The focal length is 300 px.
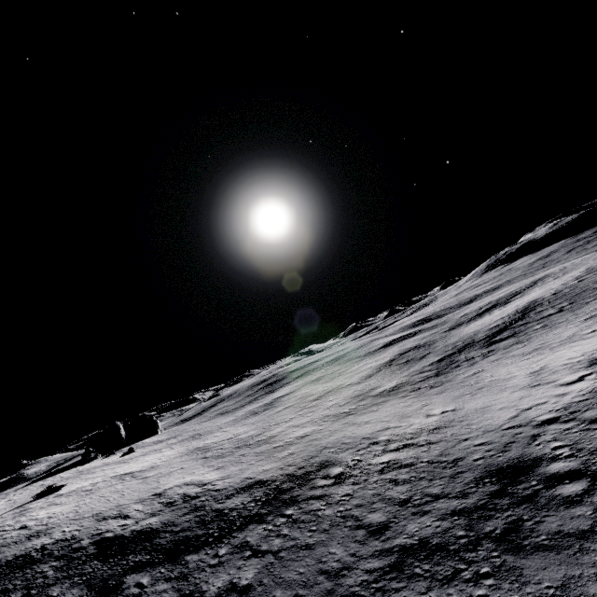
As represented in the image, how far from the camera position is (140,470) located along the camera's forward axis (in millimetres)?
39156

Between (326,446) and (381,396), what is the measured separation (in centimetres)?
1048

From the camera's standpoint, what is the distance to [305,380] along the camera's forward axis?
77.4 meters

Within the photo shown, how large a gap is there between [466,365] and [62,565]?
37.3 meters

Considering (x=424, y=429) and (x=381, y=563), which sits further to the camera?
(x=424, y=429)

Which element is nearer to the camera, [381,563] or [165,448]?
[381,563]

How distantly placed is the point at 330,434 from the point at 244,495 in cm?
929

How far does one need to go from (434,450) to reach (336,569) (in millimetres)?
8818

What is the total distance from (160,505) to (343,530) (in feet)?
60.2

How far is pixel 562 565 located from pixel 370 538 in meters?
7.04

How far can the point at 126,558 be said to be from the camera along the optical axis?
19047mm

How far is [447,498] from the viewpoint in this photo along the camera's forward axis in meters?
13.6

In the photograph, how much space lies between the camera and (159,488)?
29.0 meters

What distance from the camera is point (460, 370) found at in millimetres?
30938

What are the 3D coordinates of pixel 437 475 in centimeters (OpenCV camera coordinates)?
(722, 922, 1556)

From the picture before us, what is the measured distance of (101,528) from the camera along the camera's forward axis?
23547 mm

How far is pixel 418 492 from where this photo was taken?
1495 centimetres

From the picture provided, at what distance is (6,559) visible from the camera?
72.0 feet

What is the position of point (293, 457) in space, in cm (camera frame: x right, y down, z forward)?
(-45, 1386, 2602)

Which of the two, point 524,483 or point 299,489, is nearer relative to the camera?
point 524,483

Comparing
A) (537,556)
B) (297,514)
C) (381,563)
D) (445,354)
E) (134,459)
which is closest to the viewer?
(537,556)

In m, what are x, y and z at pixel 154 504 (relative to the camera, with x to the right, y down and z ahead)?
(-12.40, 17.70, 25.69)

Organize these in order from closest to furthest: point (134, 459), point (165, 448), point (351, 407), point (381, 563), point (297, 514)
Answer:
point (381, 563)
point (297, 514)
point (351, 407)
point (134, 459)
point (165, 448)
